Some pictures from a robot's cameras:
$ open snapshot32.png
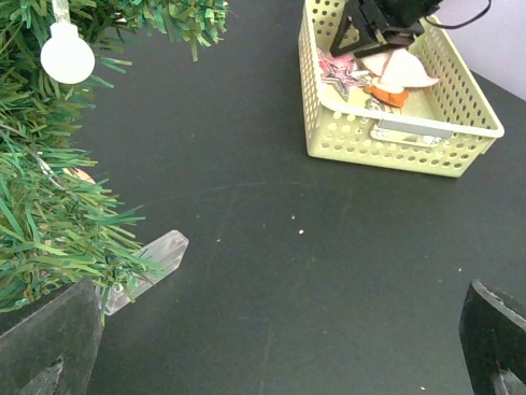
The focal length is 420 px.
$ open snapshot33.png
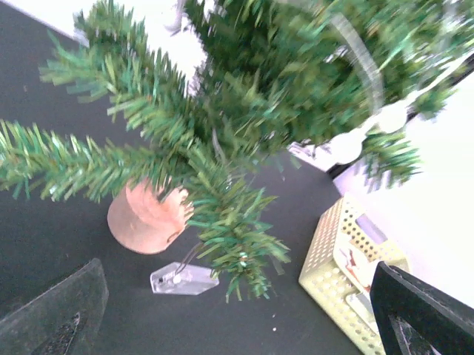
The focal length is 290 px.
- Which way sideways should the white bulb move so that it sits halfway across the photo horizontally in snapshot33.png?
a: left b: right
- a
